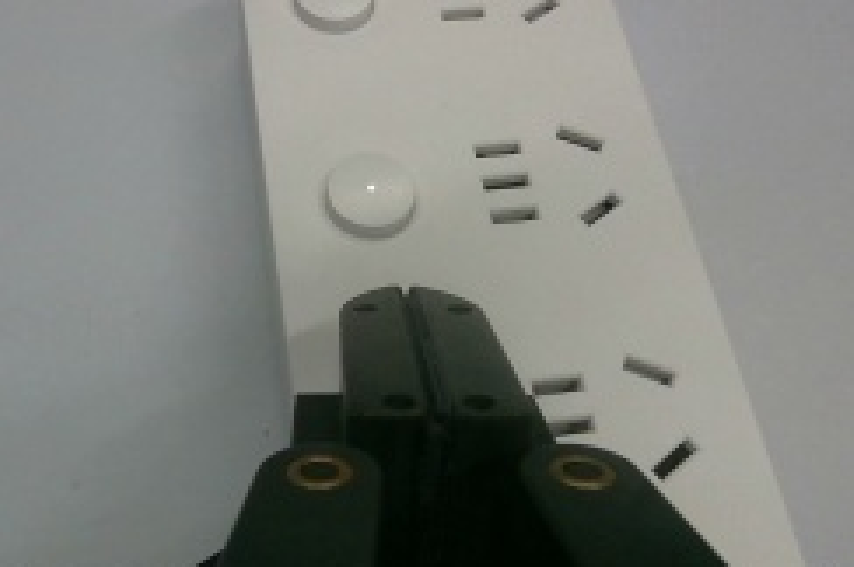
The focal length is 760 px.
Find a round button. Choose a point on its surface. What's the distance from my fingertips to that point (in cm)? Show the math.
Where the fingertips would meet: pixel (418, 405), depth ≈ 11.2 cm
Round button: pixel (372, 194), depth ≈ 12.2 cm
Forward = object depth − fingertip depth = 12.2 − 11.2 = 1.0 cm
Right of the fingertips ≈ -0.6 cm
Down from the fingertips ≈ -3.4 cm
Straight-line distance = √(forward² + right² + down²) = √(1.0² + (-0.6)² + (-3.4)²) = 3.6 cm
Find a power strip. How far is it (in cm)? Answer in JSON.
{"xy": [659, 323], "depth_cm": 11.8}
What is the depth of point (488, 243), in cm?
12.2
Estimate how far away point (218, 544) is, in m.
0.13
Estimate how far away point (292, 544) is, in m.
0.07
